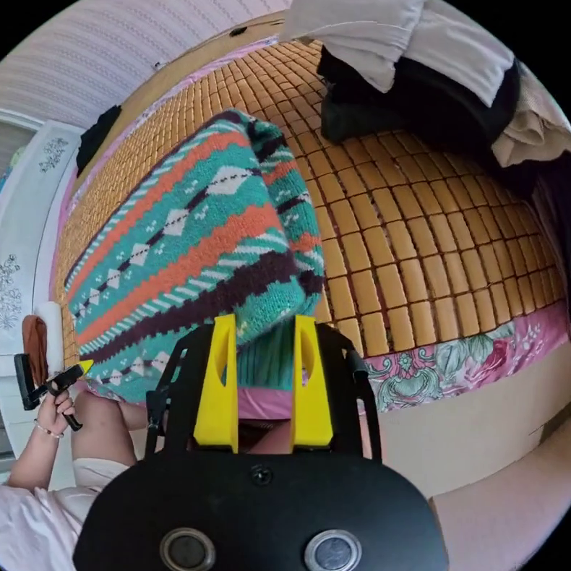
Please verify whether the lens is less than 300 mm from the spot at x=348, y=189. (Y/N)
Y
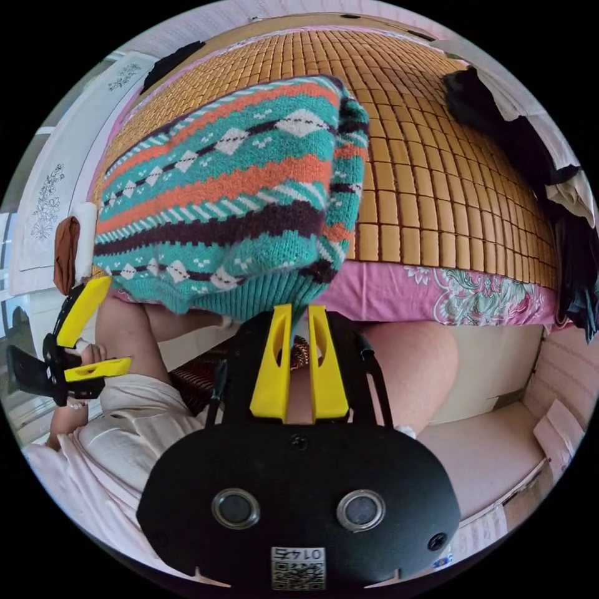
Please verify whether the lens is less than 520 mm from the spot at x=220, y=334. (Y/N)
N
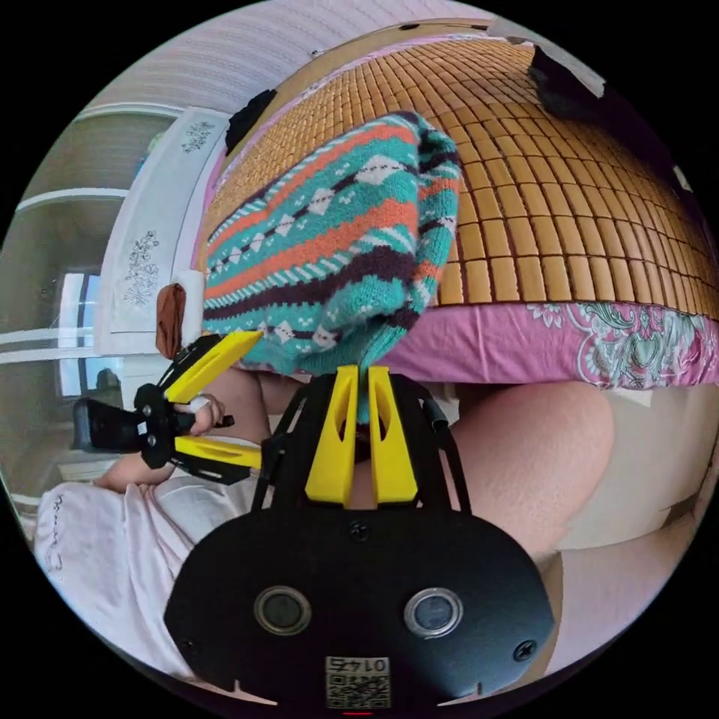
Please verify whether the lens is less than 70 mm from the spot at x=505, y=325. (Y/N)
N
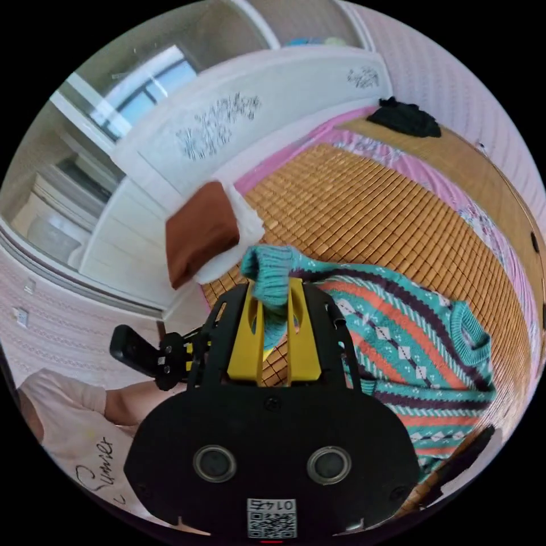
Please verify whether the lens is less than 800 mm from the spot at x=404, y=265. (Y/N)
Y
